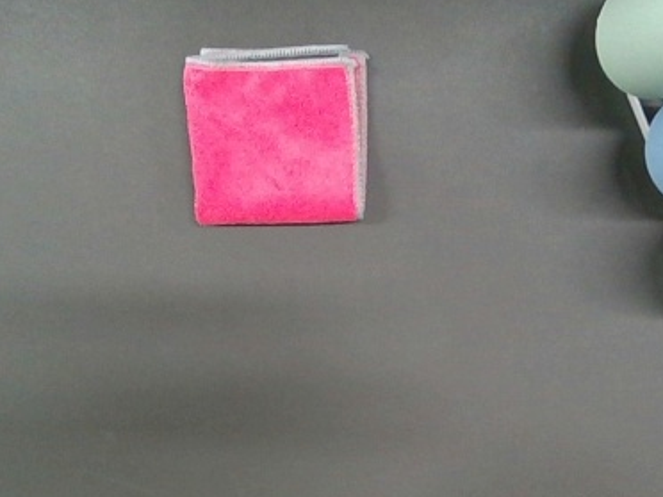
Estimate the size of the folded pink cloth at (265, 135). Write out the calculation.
Physical size ≈ 12.5 cm
Edges: (187, 137), (365, 133)
Apparent size = √((365 - 187)² + (137 - 133)²) = 178 px
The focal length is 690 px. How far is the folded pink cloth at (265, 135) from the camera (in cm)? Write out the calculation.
Distance from the camera = focal length × physical size / apparent size = 690 × 12.5 / 178 = 48.5 cm
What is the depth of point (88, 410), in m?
0.558
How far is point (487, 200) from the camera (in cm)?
50.3
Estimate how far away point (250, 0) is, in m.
0.476
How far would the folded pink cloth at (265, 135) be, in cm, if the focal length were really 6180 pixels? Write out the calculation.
Distance from the camera = focal length × physical size / apparent size = 6180 × 12.5 / 178 = 434.0 cm
